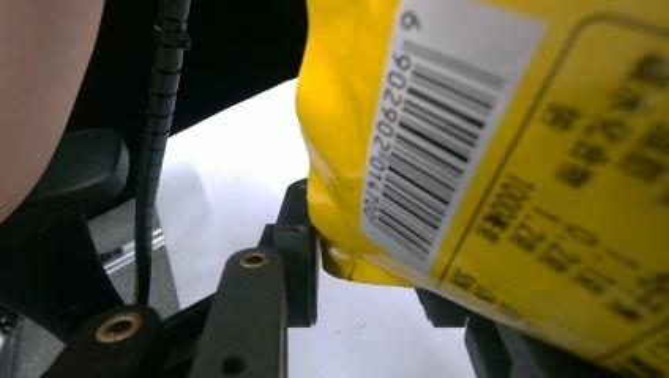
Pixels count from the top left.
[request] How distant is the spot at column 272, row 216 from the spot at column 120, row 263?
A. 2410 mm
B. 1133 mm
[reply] B
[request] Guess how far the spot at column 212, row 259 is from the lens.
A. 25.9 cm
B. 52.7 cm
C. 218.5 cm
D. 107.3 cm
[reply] A
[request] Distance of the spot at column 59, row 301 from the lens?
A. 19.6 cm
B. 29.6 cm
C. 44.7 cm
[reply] B
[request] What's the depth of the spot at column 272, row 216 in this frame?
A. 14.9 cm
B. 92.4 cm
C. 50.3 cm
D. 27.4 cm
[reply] D
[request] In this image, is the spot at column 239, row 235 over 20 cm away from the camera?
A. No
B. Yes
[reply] B
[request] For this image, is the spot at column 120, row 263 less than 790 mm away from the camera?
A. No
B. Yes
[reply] A
